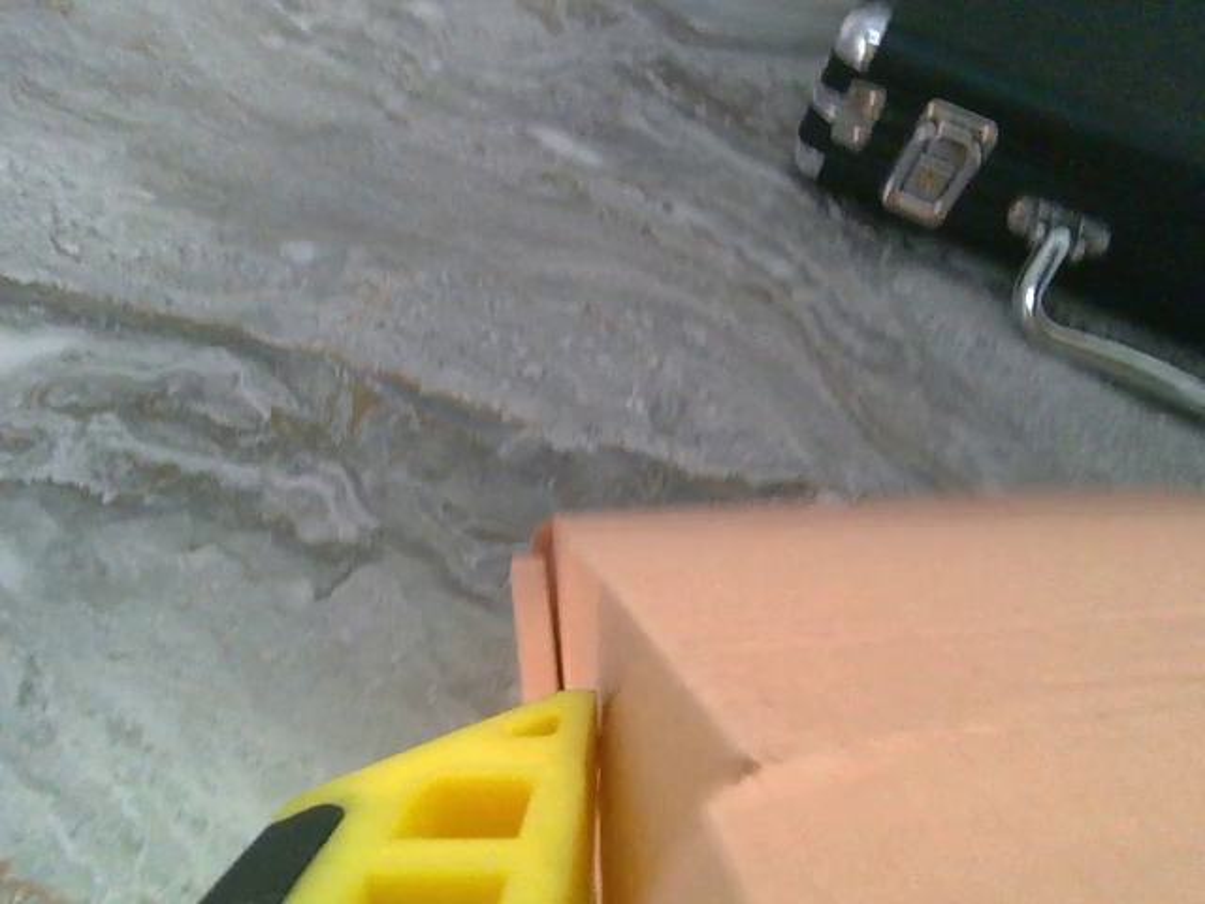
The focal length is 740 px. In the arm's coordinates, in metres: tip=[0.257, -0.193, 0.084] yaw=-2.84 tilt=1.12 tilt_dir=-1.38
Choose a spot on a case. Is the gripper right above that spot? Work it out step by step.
Case: pixel (1030, 130)
Where the gripper would land: (542, 837)
Error right in the picture ≈ 0.145 m
Error up in the picture ≈ 0.213 m
Picture right, in the arm's axes = (cos(yaw), sin(yaw)) = (cos(-2.84), sin(-2.84)) = (-0.955, -0.297)
Picture up, in the arm's axes = (-sin(yaw), cos(yaw)) = (0.297, -0.955)
Move = error right · picture right + error up · picture up = 0.145 · (-0.955, -0.297) + 0.213 · (0.297, -0.955) = (-0.075, -0.246) m
Goal = tip + move = (0.257, -0.193) + (-0.075, -0.246) = (0.182, -0.439) m
Distance to move = √((-0.075)² + (-0.246)²) = 0.257 m
Lined up (within 0.02 m)? 0.257 ≥ 0.02, so no
